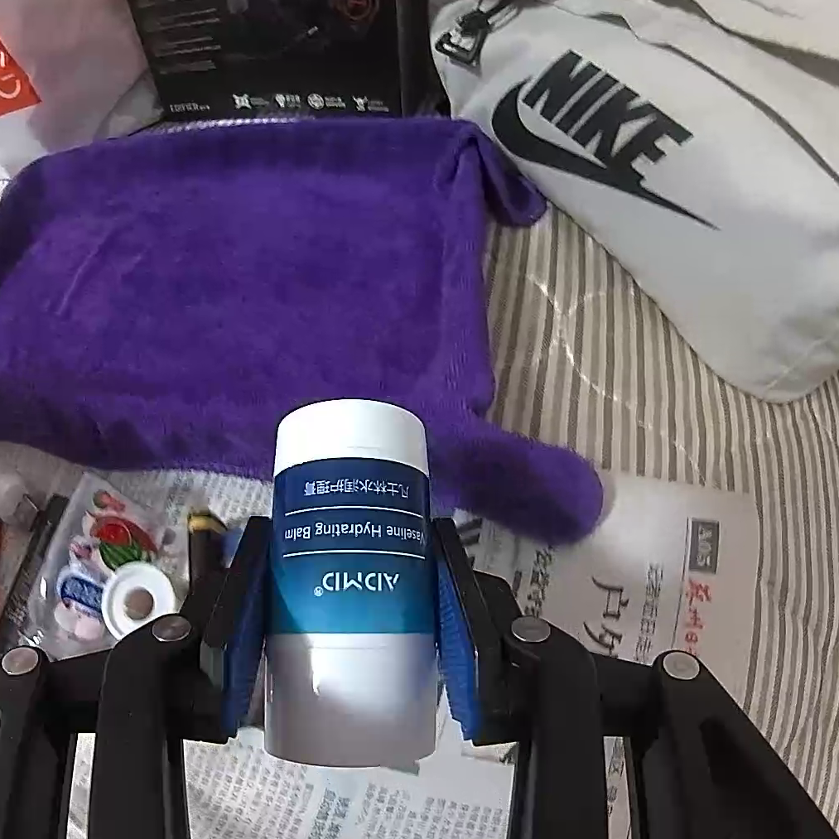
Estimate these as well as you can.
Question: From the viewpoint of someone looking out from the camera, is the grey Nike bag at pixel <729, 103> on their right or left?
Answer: right

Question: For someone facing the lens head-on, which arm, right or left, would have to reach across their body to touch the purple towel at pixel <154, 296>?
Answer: left

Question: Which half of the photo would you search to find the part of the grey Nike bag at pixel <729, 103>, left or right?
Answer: right

